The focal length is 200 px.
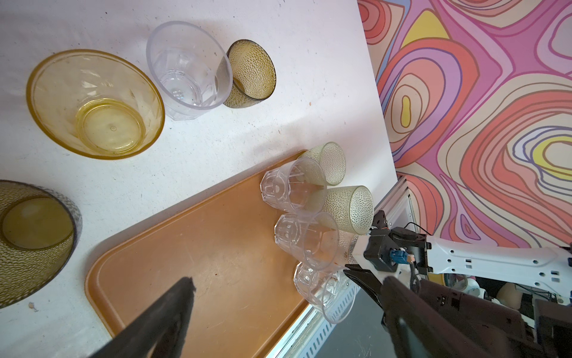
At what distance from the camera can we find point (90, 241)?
22.0cm

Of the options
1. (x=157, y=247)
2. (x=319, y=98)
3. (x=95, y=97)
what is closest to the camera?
(x=95, y=97)

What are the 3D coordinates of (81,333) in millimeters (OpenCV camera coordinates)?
(-220, 157, 213)

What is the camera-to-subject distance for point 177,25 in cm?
20.0

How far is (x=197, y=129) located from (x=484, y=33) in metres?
0.66

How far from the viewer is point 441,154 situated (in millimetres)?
622

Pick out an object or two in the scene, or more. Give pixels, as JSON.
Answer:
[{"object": "amber glass", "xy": [96, 102]}]

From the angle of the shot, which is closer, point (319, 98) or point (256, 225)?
point (256, 225)

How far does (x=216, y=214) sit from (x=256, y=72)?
208 millimetres

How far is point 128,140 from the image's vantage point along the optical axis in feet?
0.78

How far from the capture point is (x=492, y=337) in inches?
7.21

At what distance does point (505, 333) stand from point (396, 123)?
1.982 ft

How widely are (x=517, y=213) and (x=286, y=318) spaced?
67.0cm

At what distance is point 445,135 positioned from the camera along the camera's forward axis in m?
0.59

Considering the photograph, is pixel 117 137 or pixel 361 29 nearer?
pixel 117 137

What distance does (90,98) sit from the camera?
215 mm

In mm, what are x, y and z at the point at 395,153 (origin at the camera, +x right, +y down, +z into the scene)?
(392, -74, 727)

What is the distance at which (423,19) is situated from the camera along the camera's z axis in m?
0.53
